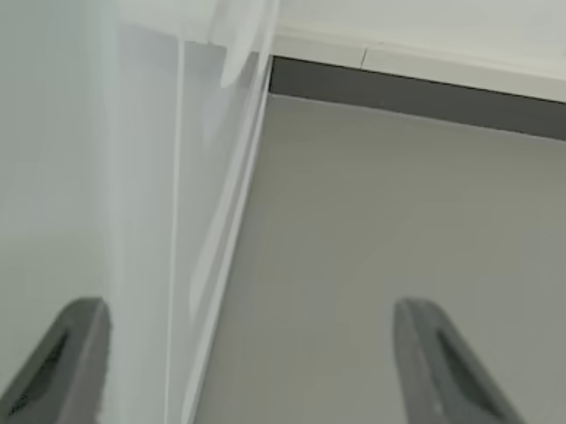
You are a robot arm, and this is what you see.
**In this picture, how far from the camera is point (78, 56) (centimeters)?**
That's 13 cm.

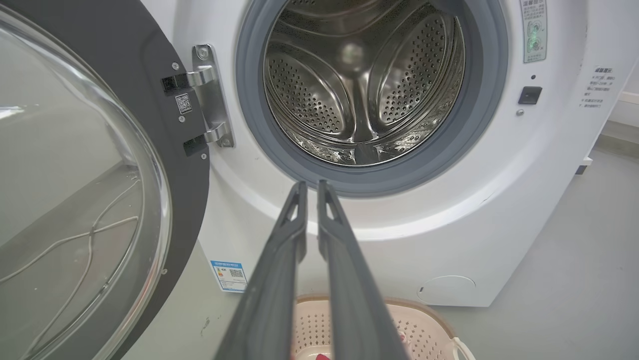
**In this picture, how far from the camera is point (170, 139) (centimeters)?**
That's 28 cm.

